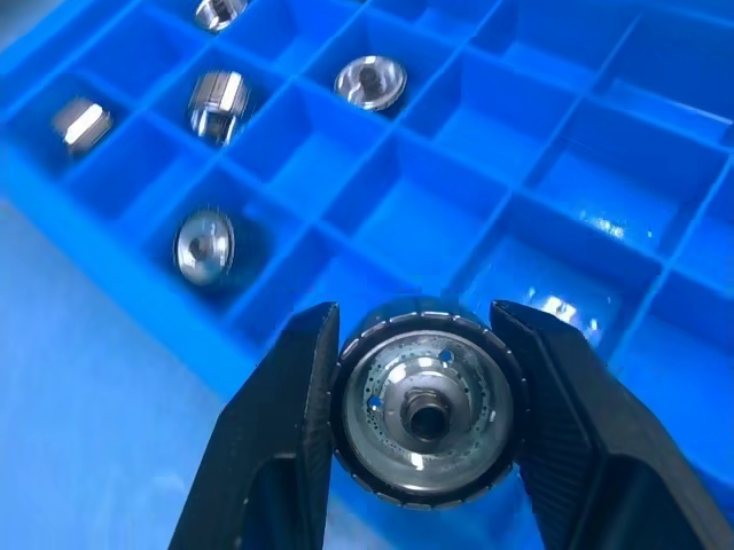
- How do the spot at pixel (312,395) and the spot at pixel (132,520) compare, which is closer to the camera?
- The spot at pixel (312,395).
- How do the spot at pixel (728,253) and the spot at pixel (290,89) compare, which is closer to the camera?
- The spot at pixel (728,253).
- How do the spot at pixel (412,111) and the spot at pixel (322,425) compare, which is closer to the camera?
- The spot at pixel (322,425).
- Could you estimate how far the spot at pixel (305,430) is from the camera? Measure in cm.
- About 6.1 centimeters.
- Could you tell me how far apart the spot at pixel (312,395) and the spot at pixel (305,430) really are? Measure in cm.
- About 0.7 centimeters.
